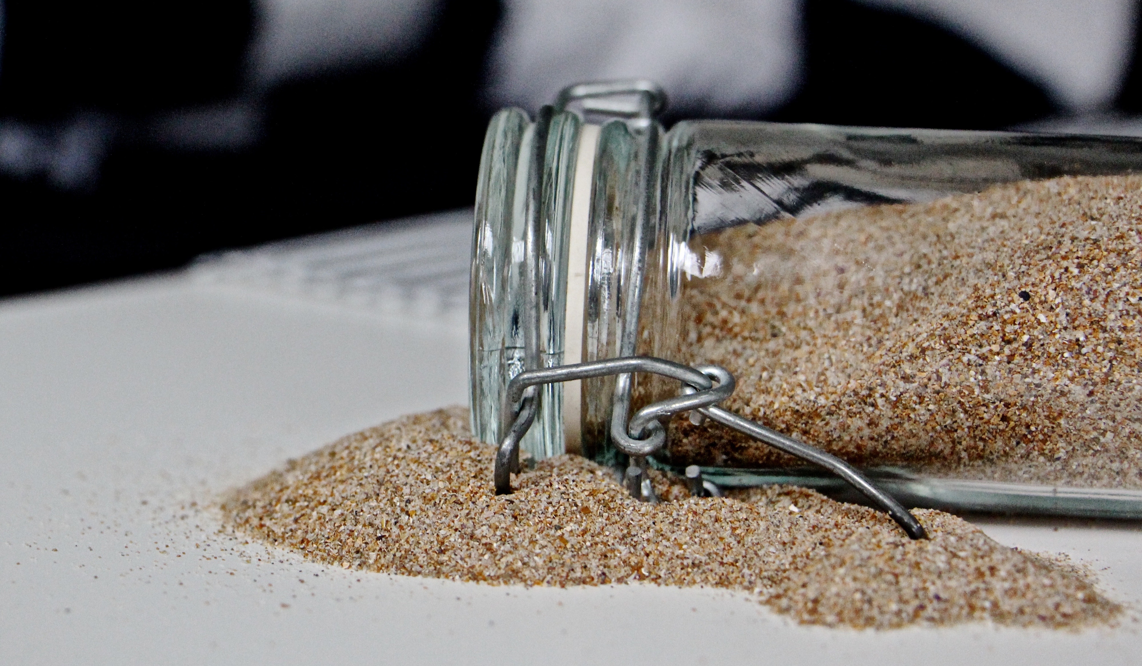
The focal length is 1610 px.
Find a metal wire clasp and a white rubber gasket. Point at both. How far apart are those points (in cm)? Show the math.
Metal wire clasp: pixel (655, 429), depth ≈ 21.8 cm
White rubber gasket: pixel (577, 286), depth ≈ 22.4 cm
Gap in the image plane ≈ 2.2 cm
Depth gap = 22.4 − 21.8 = 0.6 cm
Total distance = √(gap in the image plane² + depth gap²) = √(2.2² + 0.6²) = 2.3 cm
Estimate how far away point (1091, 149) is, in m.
0.235
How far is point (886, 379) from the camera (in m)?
0.218
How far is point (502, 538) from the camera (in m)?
0.209
